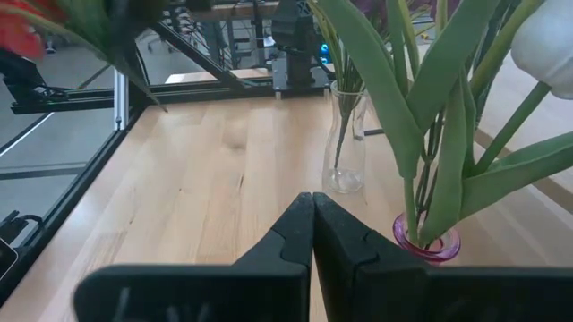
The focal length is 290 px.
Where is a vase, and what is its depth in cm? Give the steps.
Position in the image: (345, 153)
Edge pixels: (329, 136), (364, 139)
Size in pixels = √((364 - 329)² + (139 - 136)²) = 35 px
Actual size ≈ 4.5 cm
Distance from the camera = focal length × actual size / size in pixels = 290 × 4.5 / 35 = 37.3 cm
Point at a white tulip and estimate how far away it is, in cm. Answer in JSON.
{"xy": [542, 46], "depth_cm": 9.7}
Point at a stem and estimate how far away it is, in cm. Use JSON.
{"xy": [408, 182], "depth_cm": 14.2}
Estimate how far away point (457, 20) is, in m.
0.101
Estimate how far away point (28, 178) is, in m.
1.771
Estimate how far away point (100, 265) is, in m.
0.318
